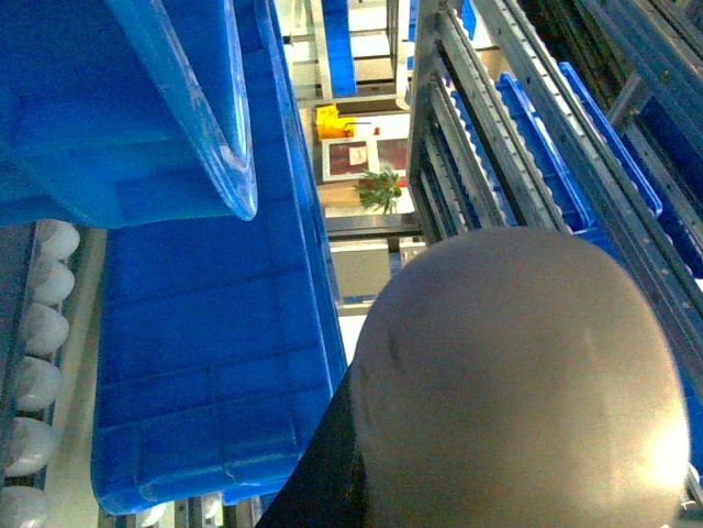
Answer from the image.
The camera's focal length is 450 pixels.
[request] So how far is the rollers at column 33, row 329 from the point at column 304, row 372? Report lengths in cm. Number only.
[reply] 16
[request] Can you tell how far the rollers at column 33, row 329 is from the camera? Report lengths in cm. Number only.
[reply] 25
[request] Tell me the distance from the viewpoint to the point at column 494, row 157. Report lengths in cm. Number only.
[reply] 79
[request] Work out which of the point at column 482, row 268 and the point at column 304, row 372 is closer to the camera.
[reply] point at column 482, row 268
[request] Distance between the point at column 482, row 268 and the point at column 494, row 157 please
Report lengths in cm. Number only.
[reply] 78
